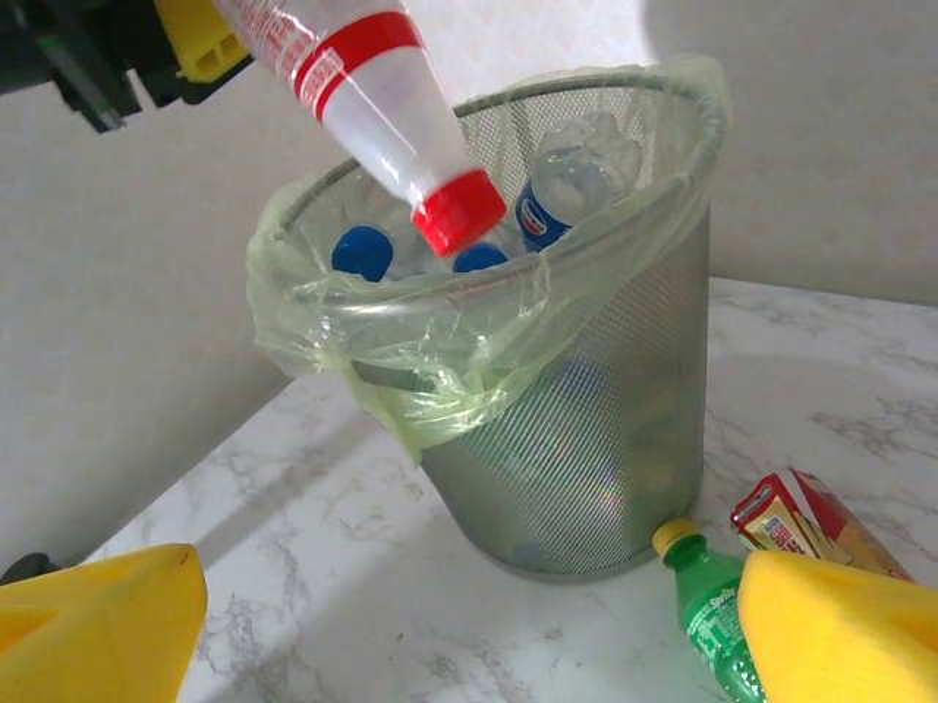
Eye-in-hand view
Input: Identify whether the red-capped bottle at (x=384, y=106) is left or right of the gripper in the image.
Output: left
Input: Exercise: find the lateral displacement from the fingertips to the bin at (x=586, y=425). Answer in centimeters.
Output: 6.0 cm right
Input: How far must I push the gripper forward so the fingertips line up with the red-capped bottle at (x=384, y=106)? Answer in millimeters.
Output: ~136 mm
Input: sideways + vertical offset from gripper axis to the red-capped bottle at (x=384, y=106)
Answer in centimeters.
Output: 3.0 cm left / 6.8 cm up
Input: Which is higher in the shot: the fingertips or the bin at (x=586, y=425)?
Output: the bin at (x=586, y=425)
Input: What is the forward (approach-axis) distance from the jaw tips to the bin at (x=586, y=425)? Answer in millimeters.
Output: ~196 mm
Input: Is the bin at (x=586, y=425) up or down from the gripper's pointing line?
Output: down
